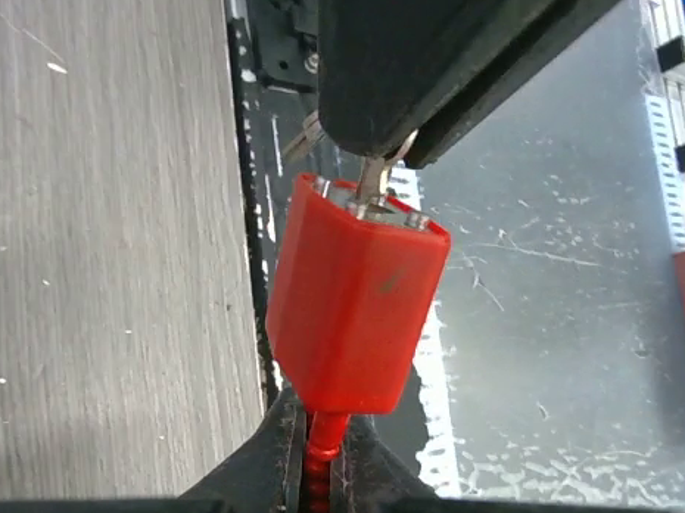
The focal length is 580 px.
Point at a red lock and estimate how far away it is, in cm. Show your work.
Position in the image: (358, 274)
Edge pixels: (329, 412), (375, 200)
Apparent size = √((375 − 329)² + (412 − 200)²) = 217 px
Physical size ≈ 3.3 cm
Depth = focal length × physical size ÷ apparent size = 580 × 3.3 ÷ 217 = 8.8 cm
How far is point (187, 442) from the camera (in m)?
0.297
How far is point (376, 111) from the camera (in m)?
0.081
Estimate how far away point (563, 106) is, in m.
0.515
